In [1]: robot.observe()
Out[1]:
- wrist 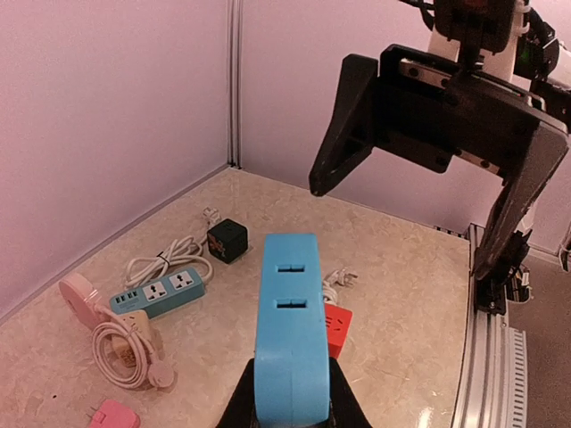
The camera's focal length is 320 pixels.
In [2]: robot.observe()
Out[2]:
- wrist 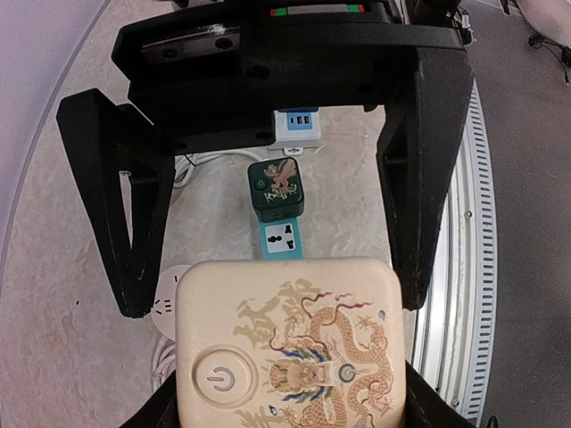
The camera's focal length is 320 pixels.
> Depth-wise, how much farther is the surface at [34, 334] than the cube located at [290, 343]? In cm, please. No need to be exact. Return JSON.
{"result_cm": 32}
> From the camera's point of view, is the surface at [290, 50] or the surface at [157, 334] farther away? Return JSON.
{"result": "surface at [157, 334]"}
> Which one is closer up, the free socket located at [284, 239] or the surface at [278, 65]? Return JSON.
{"result": "surface at [278, 65]"}
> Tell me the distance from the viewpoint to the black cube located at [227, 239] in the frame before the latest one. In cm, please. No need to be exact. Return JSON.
{"result_cm": 56}
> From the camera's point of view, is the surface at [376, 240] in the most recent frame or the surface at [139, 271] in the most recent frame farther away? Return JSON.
{"result": "surface at [376, 240] in the most recent frame"}
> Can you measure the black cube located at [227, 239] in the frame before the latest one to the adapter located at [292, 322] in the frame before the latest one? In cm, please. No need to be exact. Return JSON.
{"result_cm": 50}
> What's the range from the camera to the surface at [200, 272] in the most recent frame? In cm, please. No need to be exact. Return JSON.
{"result_cm": 7}
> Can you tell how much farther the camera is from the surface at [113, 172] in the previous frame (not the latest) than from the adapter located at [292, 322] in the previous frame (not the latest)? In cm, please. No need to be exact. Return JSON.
{"result_cm": 53}
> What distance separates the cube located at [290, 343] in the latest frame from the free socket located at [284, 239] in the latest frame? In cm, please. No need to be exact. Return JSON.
{"result_cm": 32}
